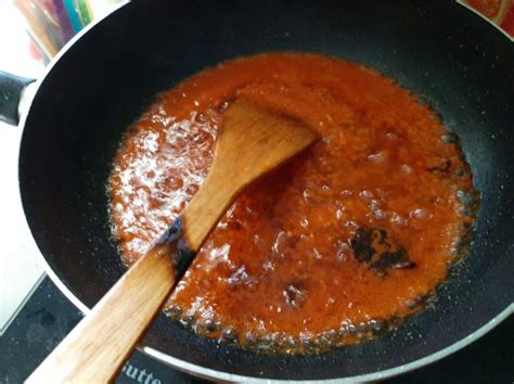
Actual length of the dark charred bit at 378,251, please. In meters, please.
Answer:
about 0.035 meters
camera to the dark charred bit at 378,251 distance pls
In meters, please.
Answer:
about 0.438 meters
